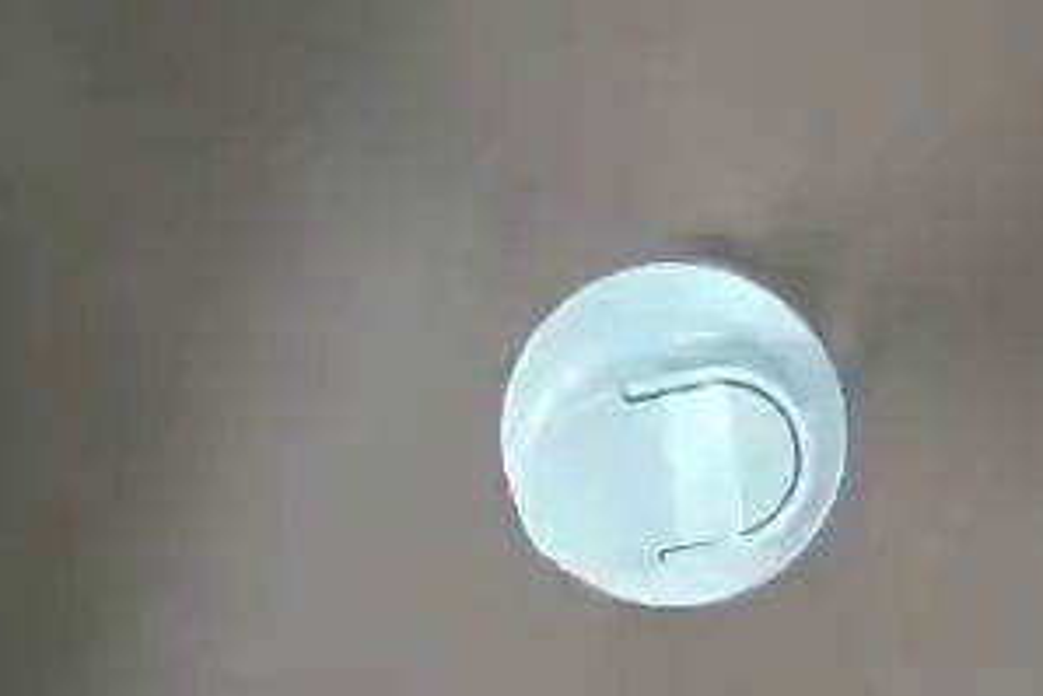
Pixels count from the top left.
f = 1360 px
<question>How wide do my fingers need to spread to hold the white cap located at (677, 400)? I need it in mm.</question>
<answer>53</answer>
